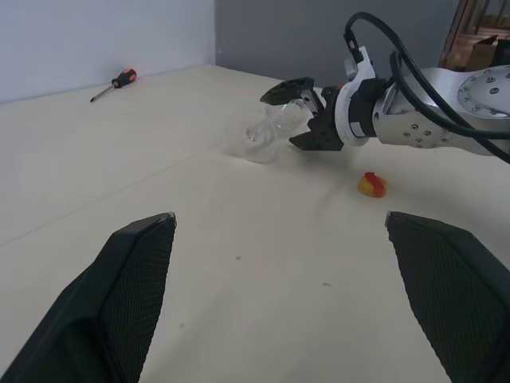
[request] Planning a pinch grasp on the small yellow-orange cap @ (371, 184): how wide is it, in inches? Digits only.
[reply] 1.2
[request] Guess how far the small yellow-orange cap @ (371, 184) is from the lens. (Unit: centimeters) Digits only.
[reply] 33.3
